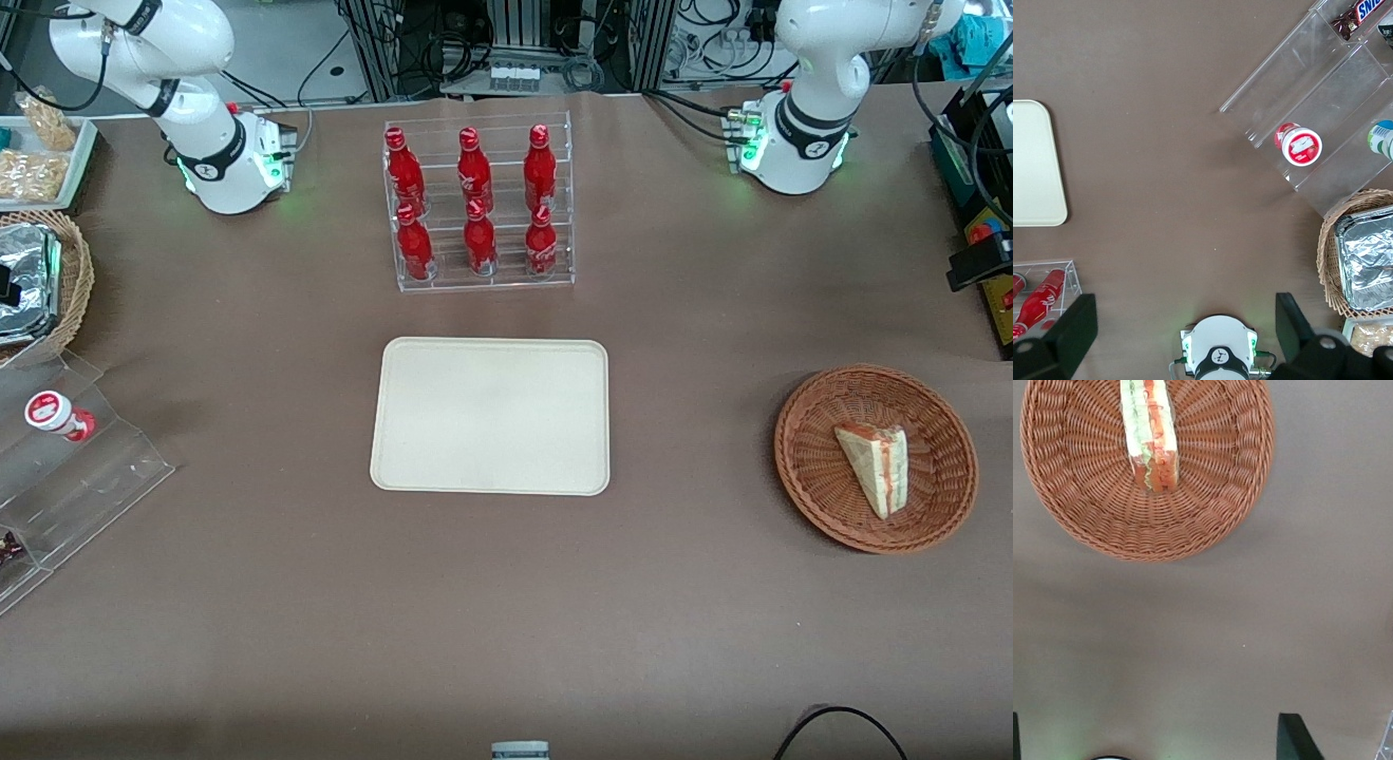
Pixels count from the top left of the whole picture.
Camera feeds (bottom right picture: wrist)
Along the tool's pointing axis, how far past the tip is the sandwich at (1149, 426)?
Roughly 31.8 centimetres ahead of the tips.
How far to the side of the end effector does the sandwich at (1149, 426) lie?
About 2.2 centimetres to the left.
